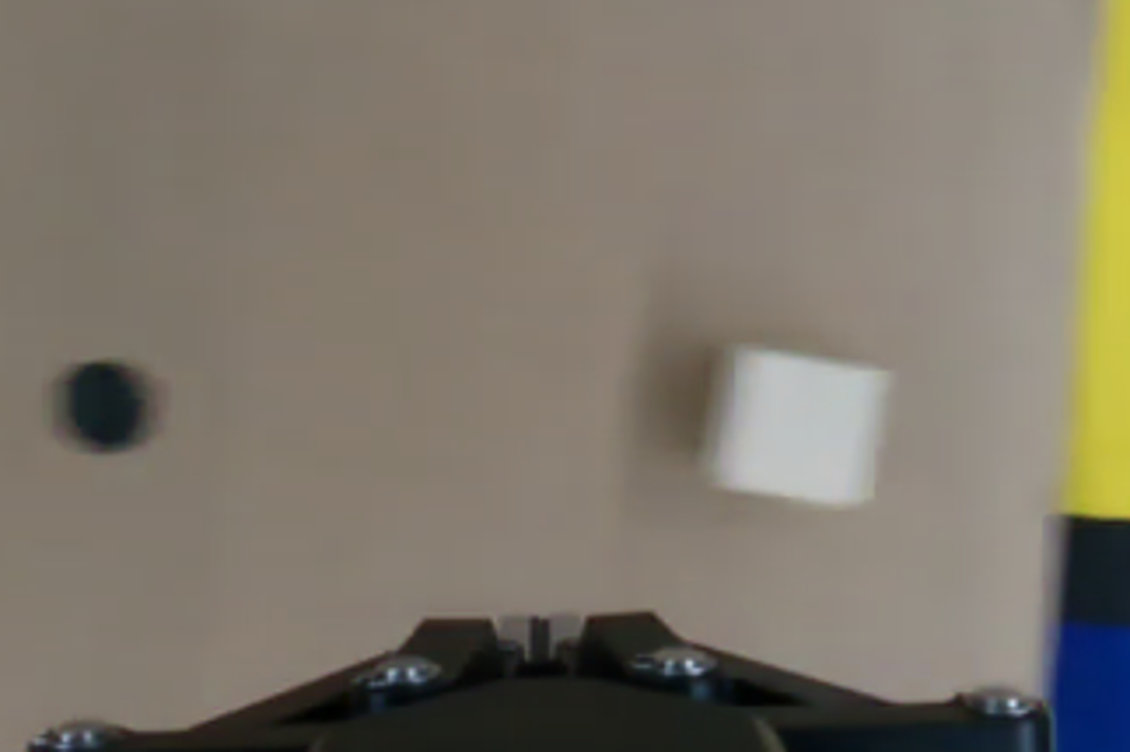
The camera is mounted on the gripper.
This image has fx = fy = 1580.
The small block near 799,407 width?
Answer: Best guess: 3.9 cm.
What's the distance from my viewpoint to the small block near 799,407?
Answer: About 35.7 cm.
